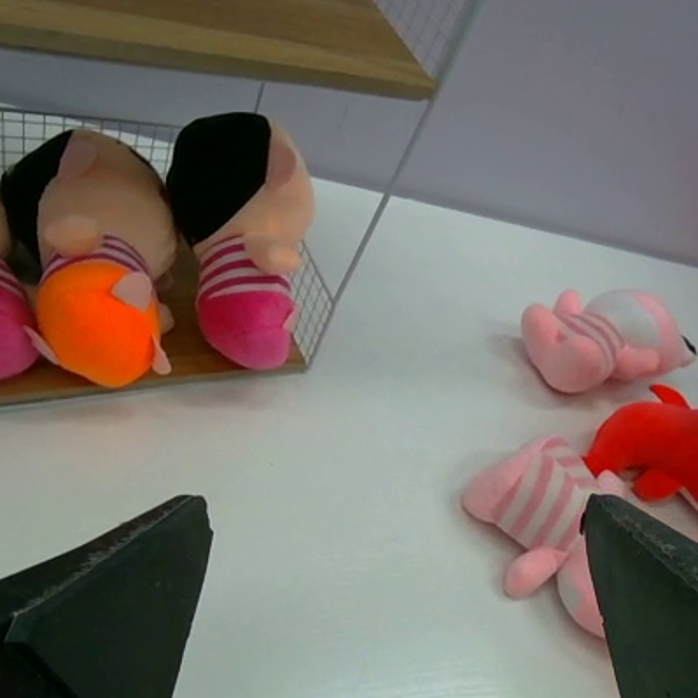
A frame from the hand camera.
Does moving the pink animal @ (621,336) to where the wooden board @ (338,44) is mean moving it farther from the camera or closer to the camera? closer
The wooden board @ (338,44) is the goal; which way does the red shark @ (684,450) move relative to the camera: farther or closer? closer
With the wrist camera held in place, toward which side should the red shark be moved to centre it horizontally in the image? left
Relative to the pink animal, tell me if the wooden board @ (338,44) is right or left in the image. left
